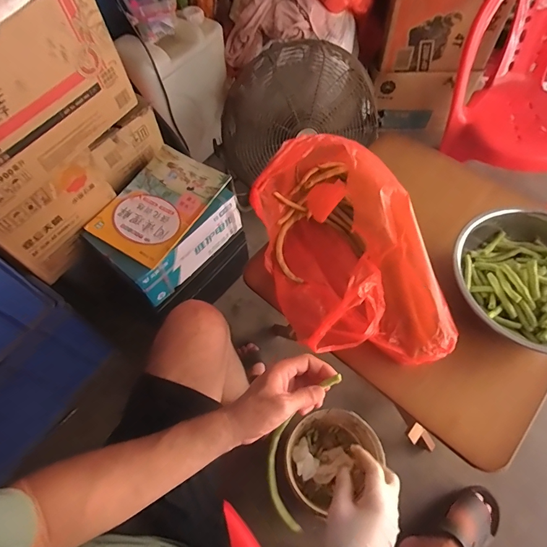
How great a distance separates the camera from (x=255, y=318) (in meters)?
1.18

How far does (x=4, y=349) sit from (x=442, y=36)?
1.50 meters

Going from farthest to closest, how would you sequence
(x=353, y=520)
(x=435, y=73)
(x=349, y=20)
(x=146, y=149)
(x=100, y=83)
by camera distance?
(x=435, y=73) > (x=349, y=20) > (x=146, y=149) > (x=100, y=83) > (x=353, y=520)

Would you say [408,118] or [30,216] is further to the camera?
[408,118]

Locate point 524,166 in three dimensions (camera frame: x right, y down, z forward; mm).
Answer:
(707, -302, 1026)

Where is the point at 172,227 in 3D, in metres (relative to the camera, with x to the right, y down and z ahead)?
(-0.234, -0.107, 0.844)

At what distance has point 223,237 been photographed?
95.4 cm

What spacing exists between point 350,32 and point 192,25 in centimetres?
50.5

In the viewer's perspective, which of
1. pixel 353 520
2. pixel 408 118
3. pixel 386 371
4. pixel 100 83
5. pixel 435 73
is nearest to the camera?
pixel 353 520

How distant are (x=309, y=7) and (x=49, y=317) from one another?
43.86 inches

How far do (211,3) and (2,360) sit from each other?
119.8 cm

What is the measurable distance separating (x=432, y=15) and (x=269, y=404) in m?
1.28

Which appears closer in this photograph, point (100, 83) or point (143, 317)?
point (100, 83)

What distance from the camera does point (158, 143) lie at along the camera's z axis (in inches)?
38.12

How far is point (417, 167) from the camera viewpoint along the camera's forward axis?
2.536 feet

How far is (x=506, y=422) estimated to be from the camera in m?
0.51

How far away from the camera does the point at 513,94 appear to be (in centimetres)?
114.9

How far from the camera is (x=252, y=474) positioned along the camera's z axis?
86.2cm

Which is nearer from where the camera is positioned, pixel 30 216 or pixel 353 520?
pixel 353 520

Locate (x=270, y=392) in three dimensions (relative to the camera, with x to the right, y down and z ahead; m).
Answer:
(-0.004, 0.139, 0.424)

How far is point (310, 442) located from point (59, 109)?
904 millimetres

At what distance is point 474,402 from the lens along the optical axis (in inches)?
20.75

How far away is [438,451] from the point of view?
902 millimetres
